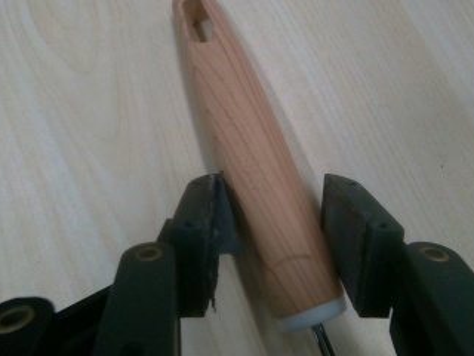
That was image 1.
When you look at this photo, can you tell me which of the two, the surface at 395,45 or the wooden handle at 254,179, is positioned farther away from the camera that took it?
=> the surface at 395,45
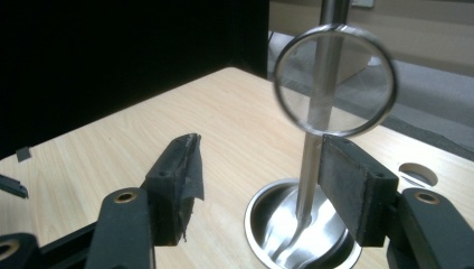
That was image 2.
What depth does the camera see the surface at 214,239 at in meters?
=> 0.306 metres
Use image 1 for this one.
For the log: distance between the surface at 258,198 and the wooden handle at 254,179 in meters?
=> 0.005 metres
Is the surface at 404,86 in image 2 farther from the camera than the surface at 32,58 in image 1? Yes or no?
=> yes
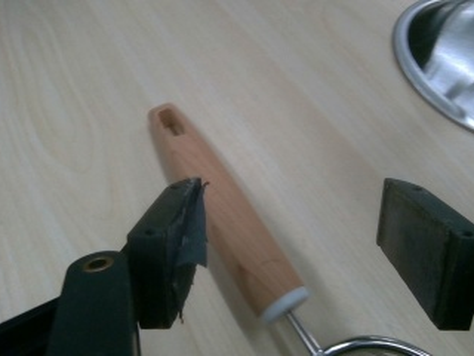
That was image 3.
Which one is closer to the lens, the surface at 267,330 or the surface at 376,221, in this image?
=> the surface at 267,330
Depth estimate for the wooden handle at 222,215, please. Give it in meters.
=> 0.134 metres
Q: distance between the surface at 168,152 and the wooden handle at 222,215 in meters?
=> 0.048 metres
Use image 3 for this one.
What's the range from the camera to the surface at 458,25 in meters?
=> 0.209 metres
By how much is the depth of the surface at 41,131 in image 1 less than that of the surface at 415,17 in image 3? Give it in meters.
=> 0.091 metres
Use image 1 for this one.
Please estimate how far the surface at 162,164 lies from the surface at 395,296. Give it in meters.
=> 0.084 metres
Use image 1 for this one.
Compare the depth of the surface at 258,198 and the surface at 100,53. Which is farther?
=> the surface at 100,53
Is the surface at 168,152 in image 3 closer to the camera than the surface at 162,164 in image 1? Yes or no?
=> no
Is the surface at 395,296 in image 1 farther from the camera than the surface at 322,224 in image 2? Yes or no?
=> no
